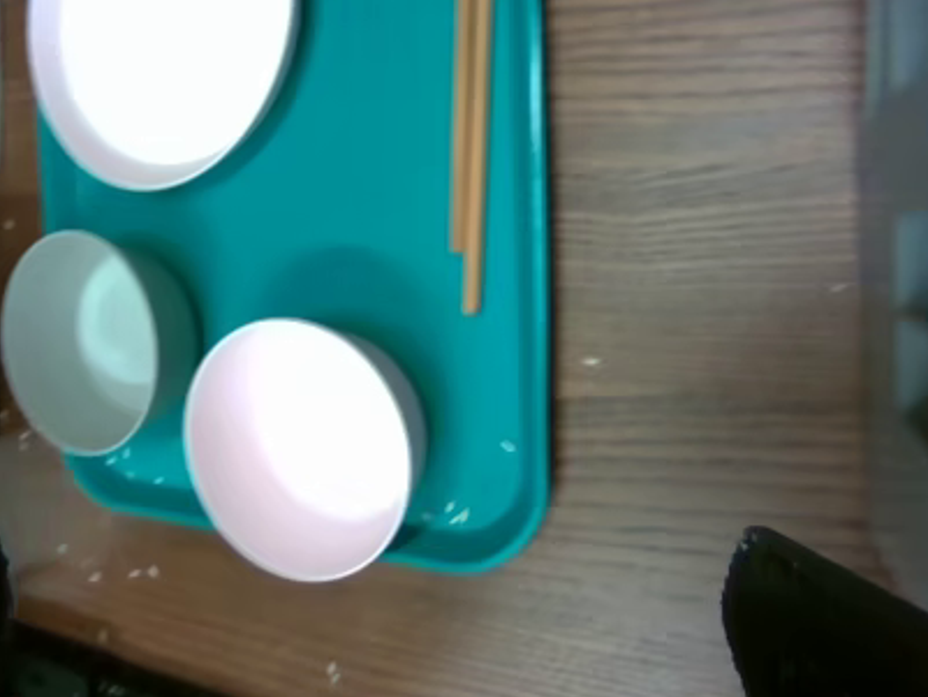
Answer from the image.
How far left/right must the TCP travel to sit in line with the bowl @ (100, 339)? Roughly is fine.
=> 0.16 metres to the left.
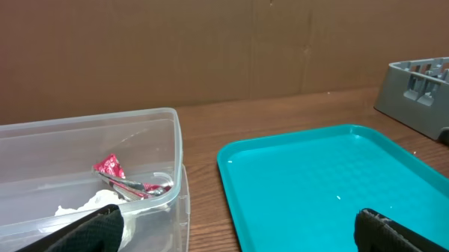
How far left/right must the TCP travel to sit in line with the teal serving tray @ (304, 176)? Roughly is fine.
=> 0.10 metres to the right.
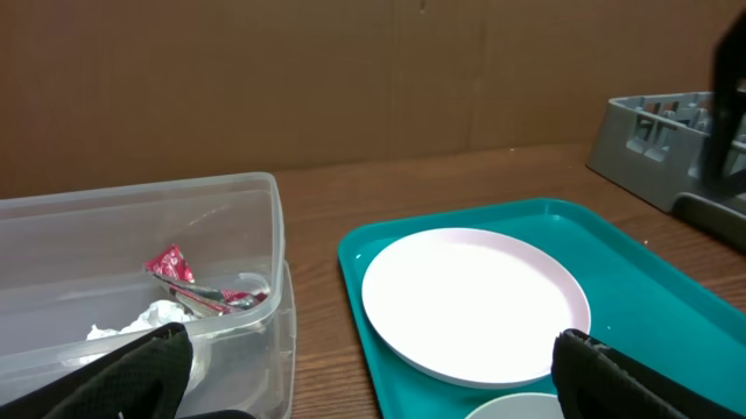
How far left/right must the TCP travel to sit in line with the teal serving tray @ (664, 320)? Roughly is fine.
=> 0.25 metres to the right.
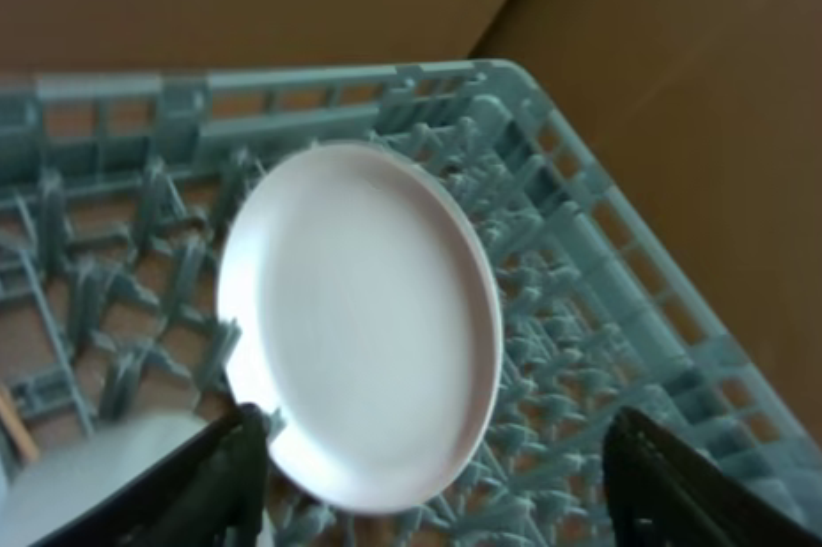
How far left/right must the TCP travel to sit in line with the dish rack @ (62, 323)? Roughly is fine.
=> 0.22 metres to the left.
